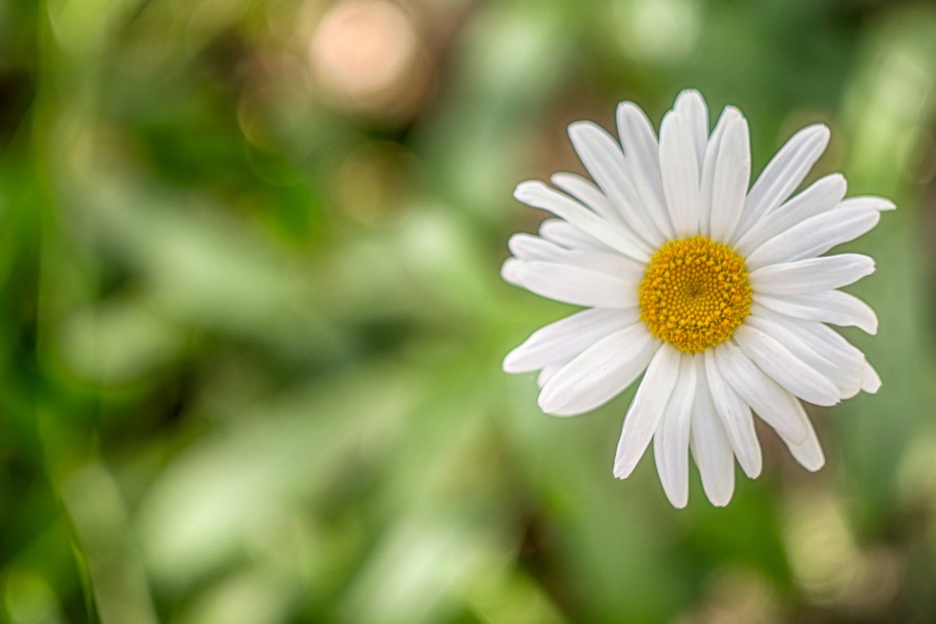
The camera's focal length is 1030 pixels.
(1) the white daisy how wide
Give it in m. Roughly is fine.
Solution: 0.05
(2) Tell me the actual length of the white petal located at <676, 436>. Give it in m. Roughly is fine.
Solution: 0.02
